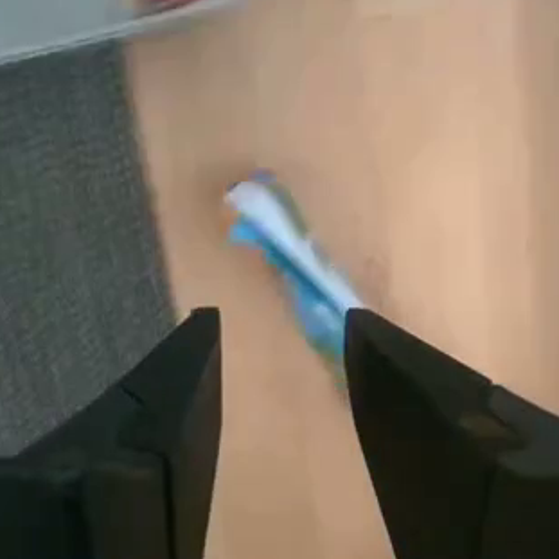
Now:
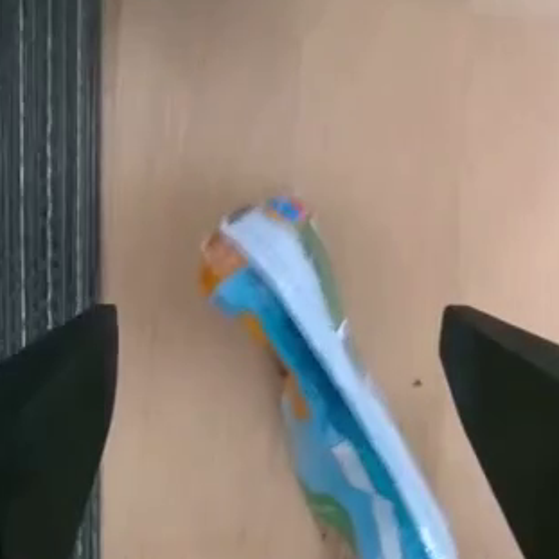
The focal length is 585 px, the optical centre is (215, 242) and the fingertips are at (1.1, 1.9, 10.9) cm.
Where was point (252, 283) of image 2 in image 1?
[247, 225]
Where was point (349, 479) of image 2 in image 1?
[329, 327]
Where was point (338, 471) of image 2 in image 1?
[323, 324]
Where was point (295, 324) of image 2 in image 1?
[275, 244]
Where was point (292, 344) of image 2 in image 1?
[276, 256]
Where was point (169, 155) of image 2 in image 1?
[186, 157]
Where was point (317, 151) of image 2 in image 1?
[275, 136]
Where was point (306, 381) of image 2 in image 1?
[290, 275]
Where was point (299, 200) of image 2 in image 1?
[269, 169]
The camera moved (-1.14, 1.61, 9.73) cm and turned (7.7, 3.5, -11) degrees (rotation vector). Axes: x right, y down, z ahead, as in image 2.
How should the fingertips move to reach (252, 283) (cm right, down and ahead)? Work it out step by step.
Match in image 1: (247, 225)
Lens distortion: small
Corrected for the turn = (247, 225) rotated by (-7.7, -3.5, 11) degrees = (207, 306)
Disparity in x = 207 - 252 = -45 px
Pixels from centre = 207 - 215 = -8 px
Depth = (focal length × move right - pixels from centre × move ahead) / disparity = (585 × (-1.14) - (-8) × 9.73) / (-45) = (-666.9 - (-77.84)) / (-45) = -589.06 / (-45) = 13.1 cm
Right of the camera = (x - centre x) × depth / focal length = (252 - 215) × 13.1 / 585 = 0.8 cm
Down from the camera = (y - centre y) × depth / focal length = (283 - 242) × 13.1 / 585 = 0.9 cm
From the fingertips = (right, down, depth) - fingertips = (0.8, 0.9, 13.1) - (1.1, 1.9, 10.9) = (-0.3, -1.0, 2.2) cm
Would closing now pinch that exact spot? no
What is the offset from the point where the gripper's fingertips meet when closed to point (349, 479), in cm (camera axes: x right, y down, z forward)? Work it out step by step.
Match in image 1: (329, 327)
Lens distortion: small
Corrected for the turn = (329, 327) rotated by (-7.7, -3.5, 11) degrees = (269, 425)
Disparity in x = 269 - 349 = -80 px
Pixels from centre = 269 - 215 = 54 px
Depth = (focal length × move right - pixels from centre × move ahead) / disparity = (585 × (-1.14) - 54 × 9.73) / (-80) = (-666.9 - 525.42) / (-80) = -1192.32 / (-80) = 14.9 cm
Right of the camera = (x - centre x) × depth / focal length = (349 - 215) × 14.9 / 585 = 3.4 cm
Down from the camera = (y - centre y) × depth / focal length = (479 - 242) × 14.9 / 585 = 6.0 cm
From the fingertips = (right, down, depth) - fingertips = (3.4, 6.0, 14.9) - (1.1, 1.9, 10.9) = (2.3, 4.1, 4.0) cm
Would closing now pinch that exact spot? no
